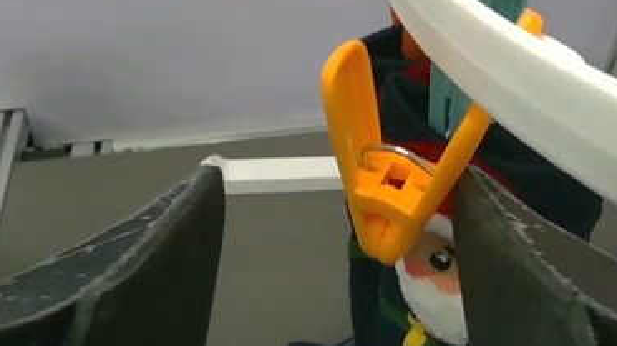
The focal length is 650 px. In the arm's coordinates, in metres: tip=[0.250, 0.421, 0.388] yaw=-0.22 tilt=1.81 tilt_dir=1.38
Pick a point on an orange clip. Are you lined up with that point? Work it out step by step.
Orange clip: pixel (393, 189)
Going straight down, the gripper lands at: (338, 179)
Offset right in the picture: about 0.011 m
Offset up in the picture: about -0.009 m
Picture right, in the arm's axes = (cos(yaw), sin(yaw)) = (cos(-0.22), sin(-0.22)) = (0.976, -0.218)
Picture up, in the arm's axes = (-sin(yaw), cos(yaw)) = (0.218, 0.976)
Move = offset right * picture right + offset up * picture up = 0.011 * (0.976, -0.218) + (-0.009) * (0.218, 0.976) = (0.009, -0.011) m
Goal = tip + move = (0.250, 0.421) + (0.009, -0.011) = (0.259, 0.410) m
Distance to move = sqrt(0.009^2 + (-0.011)^2) = 0.014 m
Lined up (within 0.02 m)? 0.014 < 0.02, so yes
